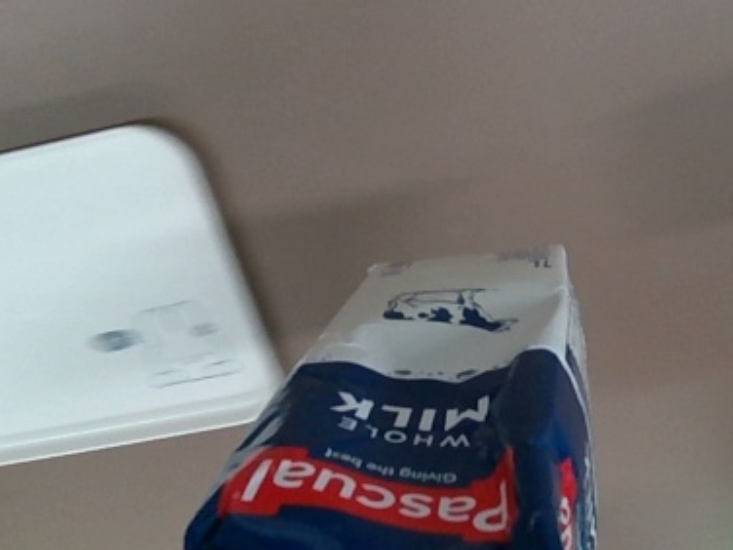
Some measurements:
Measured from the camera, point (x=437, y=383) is 0.160 m away.
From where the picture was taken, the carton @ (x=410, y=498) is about 0.121 m away.
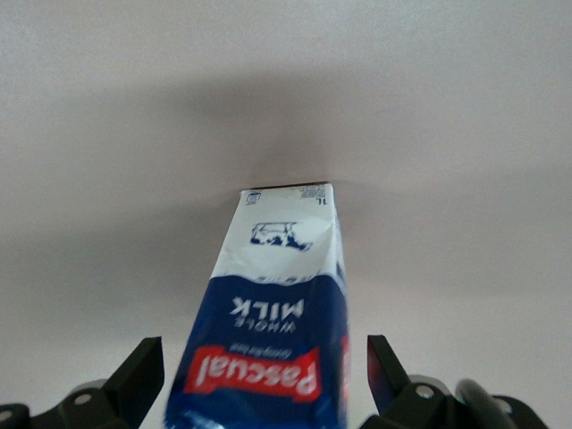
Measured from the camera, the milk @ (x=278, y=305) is 0.167 m away.
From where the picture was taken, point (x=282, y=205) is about 0.257 m away.
